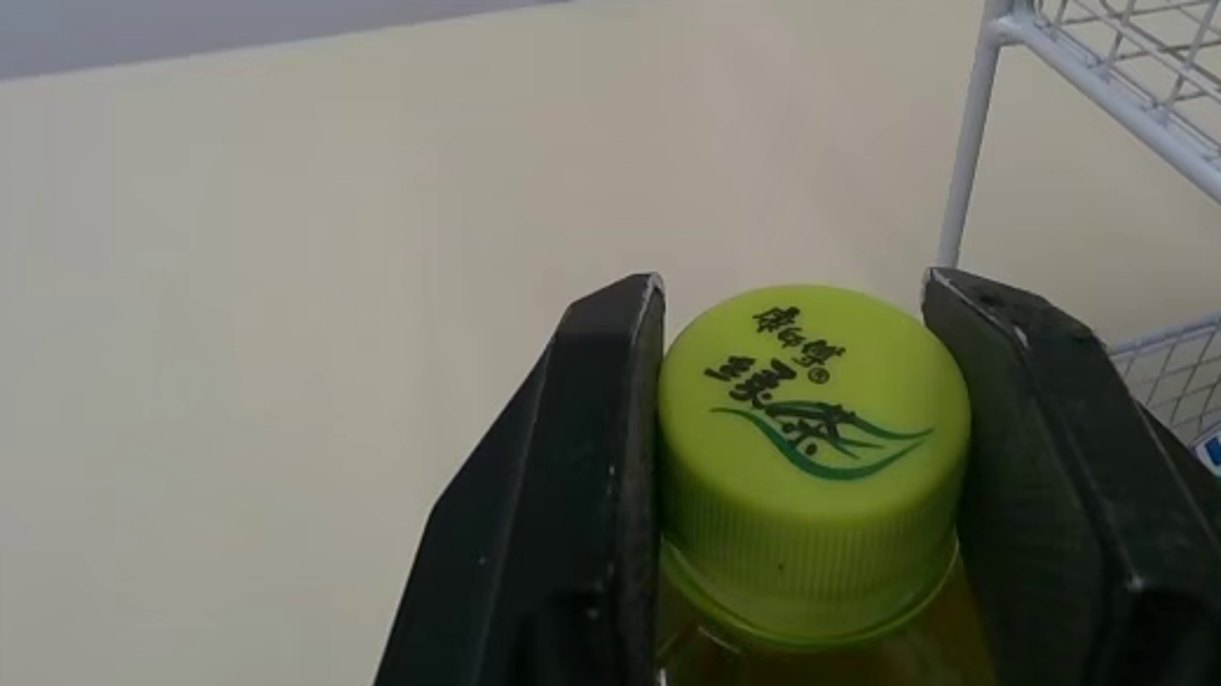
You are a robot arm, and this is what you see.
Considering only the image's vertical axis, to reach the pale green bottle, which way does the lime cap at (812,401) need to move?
down
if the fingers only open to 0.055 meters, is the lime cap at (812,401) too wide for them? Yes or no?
no
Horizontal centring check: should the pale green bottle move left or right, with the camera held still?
left
